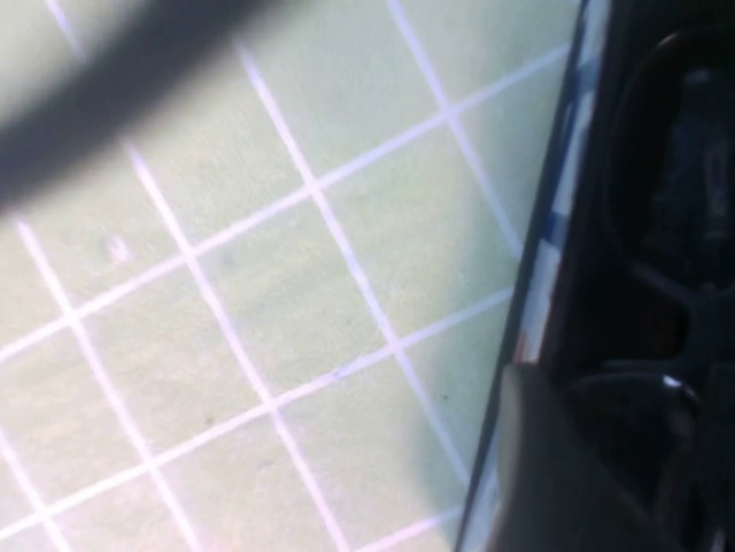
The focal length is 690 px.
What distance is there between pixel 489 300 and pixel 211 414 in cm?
8.5

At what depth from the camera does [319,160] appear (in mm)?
183

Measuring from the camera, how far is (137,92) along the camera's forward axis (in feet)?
0.623

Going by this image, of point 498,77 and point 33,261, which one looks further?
point 33,261

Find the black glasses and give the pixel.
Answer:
[678, 230]

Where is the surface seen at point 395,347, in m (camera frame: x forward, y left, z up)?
(0.187, -0.008, -0.015)

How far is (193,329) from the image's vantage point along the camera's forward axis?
19.6 cm

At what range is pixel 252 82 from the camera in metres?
0.184

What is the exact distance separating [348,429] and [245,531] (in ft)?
0.150

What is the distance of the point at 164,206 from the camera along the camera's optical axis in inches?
7.58

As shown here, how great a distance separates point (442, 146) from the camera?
0.178 m

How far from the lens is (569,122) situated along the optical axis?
0.552 ft

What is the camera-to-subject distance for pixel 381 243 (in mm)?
184

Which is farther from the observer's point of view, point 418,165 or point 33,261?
point 33,261

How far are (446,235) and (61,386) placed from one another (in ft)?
0.405

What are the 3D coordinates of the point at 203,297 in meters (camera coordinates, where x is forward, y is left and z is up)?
(0.194, 0.045, -0.002)
